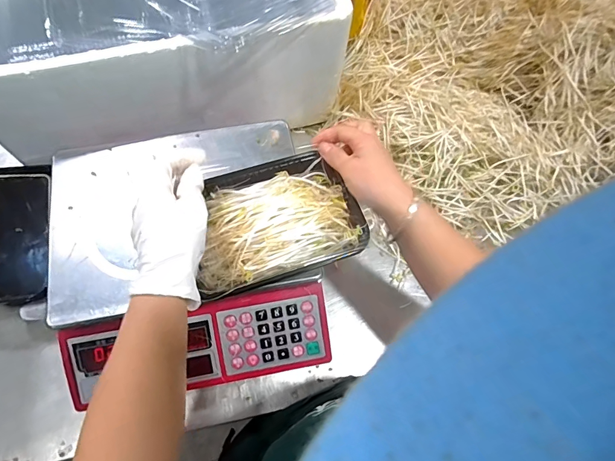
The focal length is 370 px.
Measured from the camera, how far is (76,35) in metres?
0.409

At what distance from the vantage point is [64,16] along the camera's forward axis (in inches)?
15.77

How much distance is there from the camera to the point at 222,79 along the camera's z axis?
1.554 ft

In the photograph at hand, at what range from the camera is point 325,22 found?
0.447m

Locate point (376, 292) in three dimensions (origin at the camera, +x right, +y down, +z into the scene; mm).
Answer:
(97, 88, 530)

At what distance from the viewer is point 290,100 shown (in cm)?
55.3

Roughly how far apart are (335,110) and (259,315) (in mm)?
353

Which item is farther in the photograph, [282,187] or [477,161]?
[477,161]

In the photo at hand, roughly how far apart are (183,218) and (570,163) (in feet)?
2.069

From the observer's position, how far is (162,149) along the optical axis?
457 millimetres

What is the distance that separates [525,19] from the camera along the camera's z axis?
0.620 metres

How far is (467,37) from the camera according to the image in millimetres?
636

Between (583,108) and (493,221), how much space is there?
0.259 m

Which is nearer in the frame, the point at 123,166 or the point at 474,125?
the point at 123,166

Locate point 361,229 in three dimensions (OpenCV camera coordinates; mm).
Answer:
(53, -1, 374)

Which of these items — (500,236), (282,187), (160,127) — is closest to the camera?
(282,187)

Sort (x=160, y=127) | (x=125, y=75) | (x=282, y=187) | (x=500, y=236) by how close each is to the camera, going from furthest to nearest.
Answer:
(x=500, y=236) → (x=160, y=127) → (x=125, y=75) → (x=282, y=187)

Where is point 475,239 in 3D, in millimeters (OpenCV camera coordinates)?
(252, 14, 574)

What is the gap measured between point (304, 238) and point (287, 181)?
0.197 ft

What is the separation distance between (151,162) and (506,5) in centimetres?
60.8

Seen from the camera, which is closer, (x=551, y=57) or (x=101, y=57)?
(x=101, y=57)

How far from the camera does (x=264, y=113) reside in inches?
21.63

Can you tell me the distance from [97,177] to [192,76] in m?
0.169
